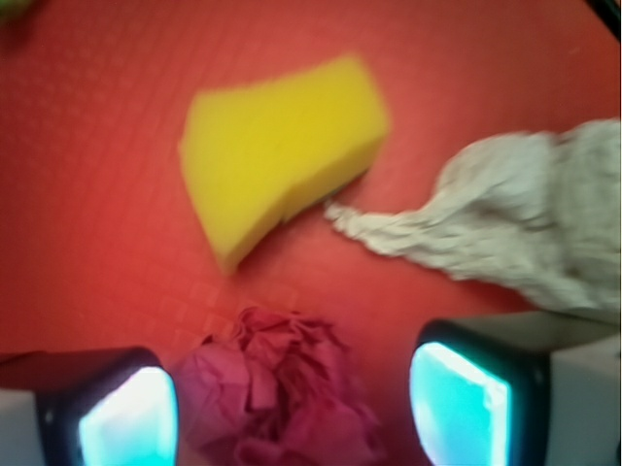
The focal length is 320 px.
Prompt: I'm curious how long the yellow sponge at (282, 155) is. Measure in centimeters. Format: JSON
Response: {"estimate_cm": 5.5}

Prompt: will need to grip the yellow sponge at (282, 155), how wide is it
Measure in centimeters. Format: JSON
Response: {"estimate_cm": 3.7}

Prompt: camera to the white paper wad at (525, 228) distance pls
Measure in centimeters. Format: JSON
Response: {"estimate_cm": 9.4}

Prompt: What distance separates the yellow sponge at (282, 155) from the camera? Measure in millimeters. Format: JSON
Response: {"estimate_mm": 77}

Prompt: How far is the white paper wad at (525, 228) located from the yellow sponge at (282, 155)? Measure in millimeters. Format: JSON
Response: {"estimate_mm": 77}

